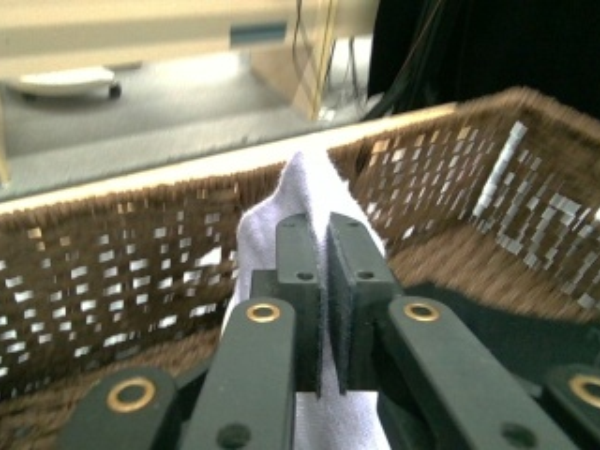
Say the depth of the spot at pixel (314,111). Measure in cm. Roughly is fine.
~175 cm.
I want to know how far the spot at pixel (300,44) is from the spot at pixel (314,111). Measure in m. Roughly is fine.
~0.30 m.
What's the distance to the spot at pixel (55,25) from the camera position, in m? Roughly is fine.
~1.10 m.
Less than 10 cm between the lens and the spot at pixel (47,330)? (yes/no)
No.
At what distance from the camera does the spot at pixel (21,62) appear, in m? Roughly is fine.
~1.11 m.
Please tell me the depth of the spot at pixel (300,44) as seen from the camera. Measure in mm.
~1539 mm.
